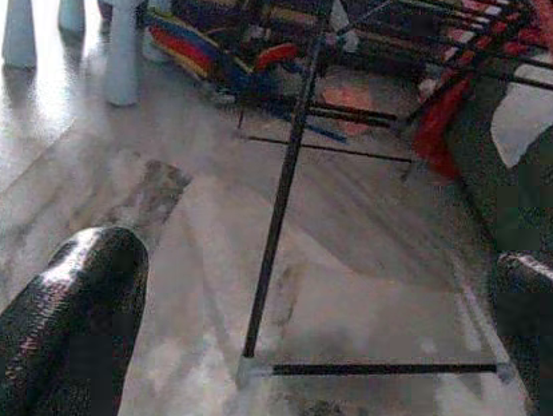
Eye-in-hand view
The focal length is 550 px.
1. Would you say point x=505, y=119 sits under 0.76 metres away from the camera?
No.
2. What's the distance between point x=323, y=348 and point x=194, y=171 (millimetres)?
~475 millimetres.
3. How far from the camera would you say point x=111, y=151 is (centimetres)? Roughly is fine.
~116 centimetres.
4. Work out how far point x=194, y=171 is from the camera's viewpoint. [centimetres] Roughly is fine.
~119 centimetres.
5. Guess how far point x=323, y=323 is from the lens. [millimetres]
~1025 millimetres.
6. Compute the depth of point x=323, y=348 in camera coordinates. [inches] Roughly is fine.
~39 inches.
